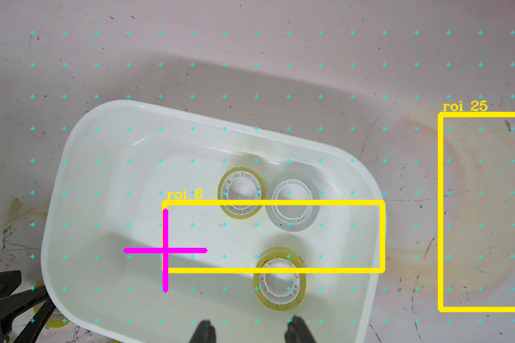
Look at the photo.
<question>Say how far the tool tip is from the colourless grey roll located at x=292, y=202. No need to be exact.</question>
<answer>Around 0.17 m.</answer>
